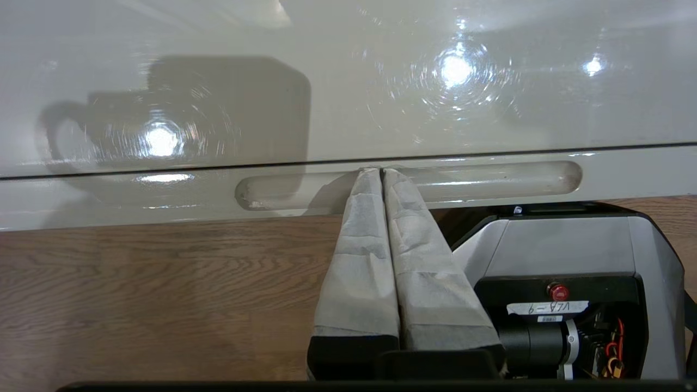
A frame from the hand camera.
- Report the depth value at the spot at (695, 206).
- ~29.7 inches
- Report the depth value at the spot at (656, 320).
- ~21.7 inches
- Report the depth value at the spot at (640, 290).
- ~21.2 inches
